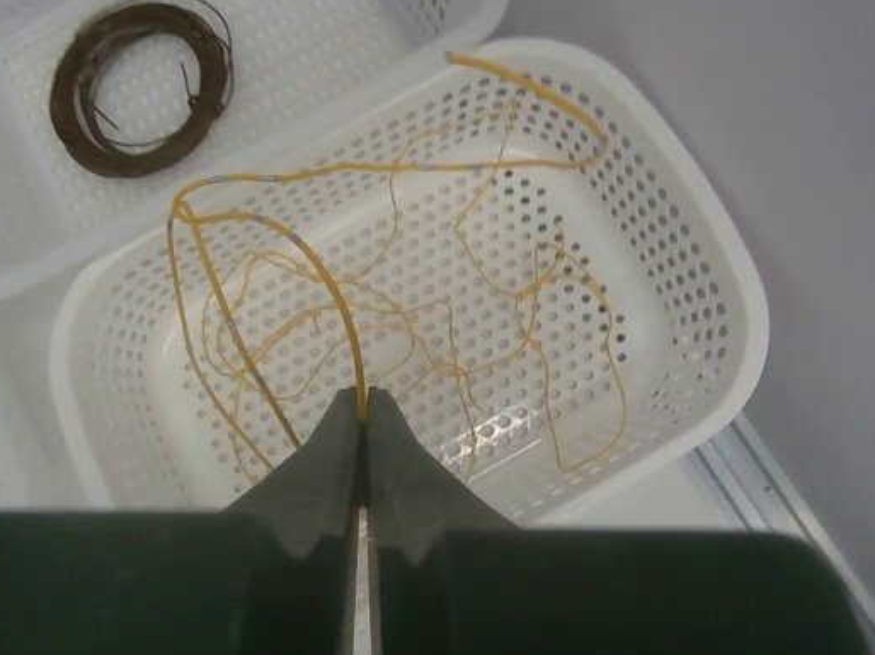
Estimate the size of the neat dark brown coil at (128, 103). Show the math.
Real span ≈ 13.2 cm
Edge pixels: (84, 168), (191, 12)
Apparent span = sqrt((191 - 84)^2 + (168 - 12)^2) = 189 px
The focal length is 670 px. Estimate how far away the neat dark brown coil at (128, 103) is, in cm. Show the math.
Depth = focal length * real span / apparent span = 670 * 13.2 / 189 = 46.8 cm
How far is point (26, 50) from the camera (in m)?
0.481
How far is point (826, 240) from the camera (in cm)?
29.5
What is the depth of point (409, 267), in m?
0.433
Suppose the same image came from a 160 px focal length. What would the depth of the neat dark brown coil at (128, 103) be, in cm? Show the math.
Depth = focal length * real span / apparent span = 160 * 13.2 / 189 = 11.2 cm
